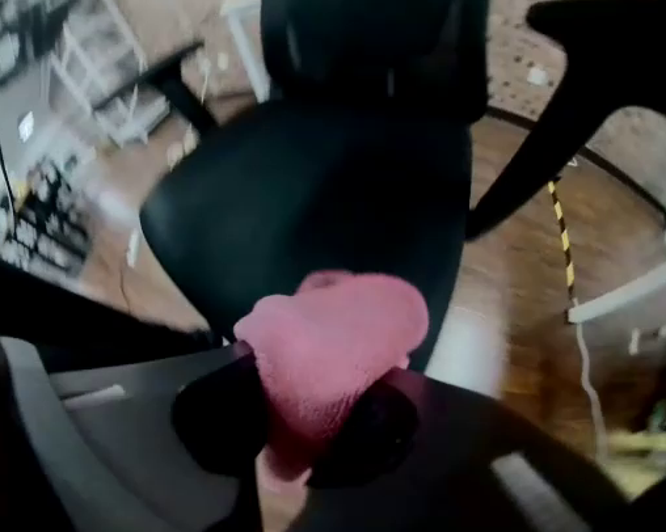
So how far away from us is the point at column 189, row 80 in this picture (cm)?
~114.5 cm

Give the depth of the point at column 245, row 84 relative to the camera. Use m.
~1.185 m

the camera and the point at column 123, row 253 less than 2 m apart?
yep

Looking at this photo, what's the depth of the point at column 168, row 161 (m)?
~1.143 m

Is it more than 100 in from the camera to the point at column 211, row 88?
nope

